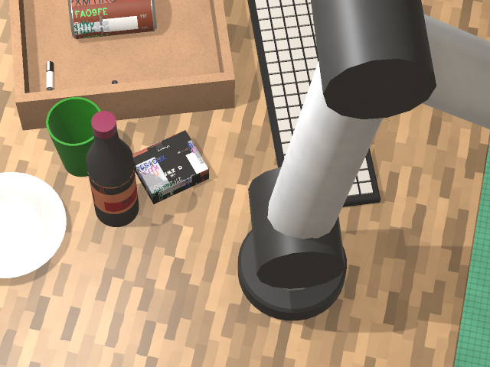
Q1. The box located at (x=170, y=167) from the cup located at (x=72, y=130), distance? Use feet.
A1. 0.5

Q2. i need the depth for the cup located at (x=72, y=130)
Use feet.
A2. 6.1

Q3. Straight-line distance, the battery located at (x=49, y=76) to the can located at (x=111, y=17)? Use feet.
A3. 0.4

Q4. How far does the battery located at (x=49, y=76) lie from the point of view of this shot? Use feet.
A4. 6.3

